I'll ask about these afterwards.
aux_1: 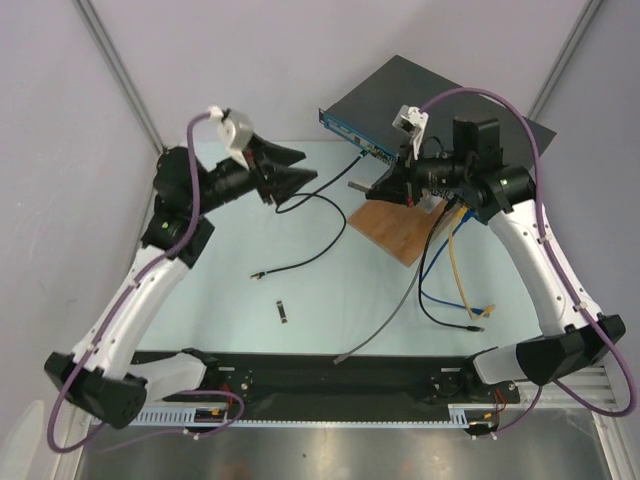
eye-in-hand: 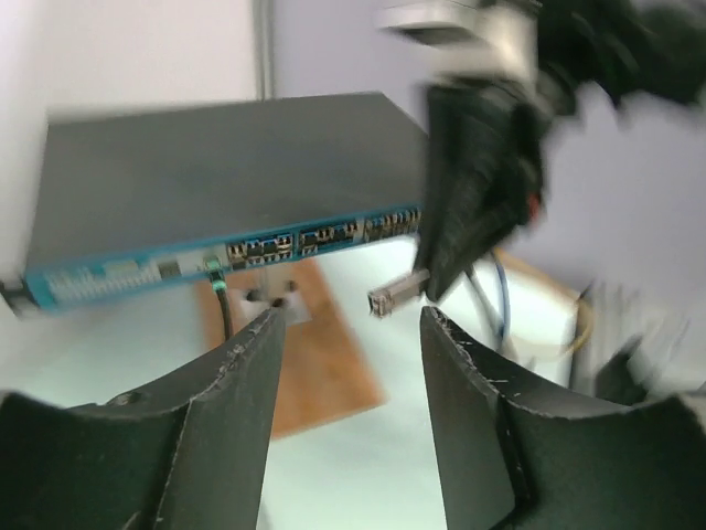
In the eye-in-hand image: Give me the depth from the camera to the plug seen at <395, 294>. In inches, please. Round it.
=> Approx. 10 in.
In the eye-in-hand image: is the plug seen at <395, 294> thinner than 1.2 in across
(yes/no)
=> Yes.
